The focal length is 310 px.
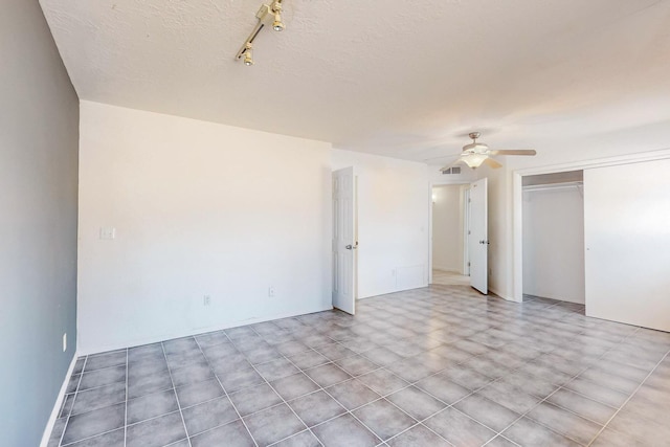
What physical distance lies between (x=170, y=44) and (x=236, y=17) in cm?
61

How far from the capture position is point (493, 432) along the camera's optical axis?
6.36ft

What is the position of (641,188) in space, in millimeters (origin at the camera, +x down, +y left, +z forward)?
(-436, -3866, 3924)

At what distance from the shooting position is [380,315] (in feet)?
14.3

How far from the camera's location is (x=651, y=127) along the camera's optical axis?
3.73 meters

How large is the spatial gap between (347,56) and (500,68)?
1191 mm

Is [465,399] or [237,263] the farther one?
[237,263]

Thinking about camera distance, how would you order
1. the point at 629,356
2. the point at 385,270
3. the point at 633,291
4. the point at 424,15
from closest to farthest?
the point at 424,15, the point at 629,356, the point at 633,291, the point at 385,270

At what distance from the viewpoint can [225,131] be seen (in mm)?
3771

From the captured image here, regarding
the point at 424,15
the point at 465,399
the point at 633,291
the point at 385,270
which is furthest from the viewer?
the point at 385,270

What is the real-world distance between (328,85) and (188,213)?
7.00ft

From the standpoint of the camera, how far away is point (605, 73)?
2428mm

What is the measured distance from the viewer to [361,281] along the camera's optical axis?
5332mm

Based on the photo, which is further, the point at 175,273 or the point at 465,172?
the point at 465,172

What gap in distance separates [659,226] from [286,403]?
4764 mm

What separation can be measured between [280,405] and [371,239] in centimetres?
354

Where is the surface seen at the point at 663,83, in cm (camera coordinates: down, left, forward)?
(-117, -273, 259)

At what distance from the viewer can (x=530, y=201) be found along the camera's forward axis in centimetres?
564

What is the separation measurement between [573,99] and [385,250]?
3452mm

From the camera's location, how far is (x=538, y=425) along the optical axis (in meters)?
2.01

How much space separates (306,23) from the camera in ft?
6.08

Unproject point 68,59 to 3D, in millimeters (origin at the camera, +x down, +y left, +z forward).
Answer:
(-1205, 1954, 2279)

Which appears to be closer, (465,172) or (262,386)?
(262,386)
